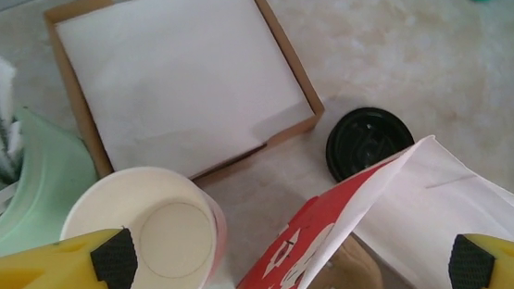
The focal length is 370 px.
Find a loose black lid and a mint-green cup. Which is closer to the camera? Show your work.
Loose black lid: pixel (369, 142), depth ~ 37.9 cm
Mint-green cup: pixel (37, 179), depth ~ 22.4 cm
Depths: 22.4 < 37.9
Closer to the camera: mint-green cup
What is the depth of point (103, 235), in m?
0.086
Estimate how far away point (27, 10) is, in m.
0.412
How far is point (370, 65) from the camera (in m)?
0.430
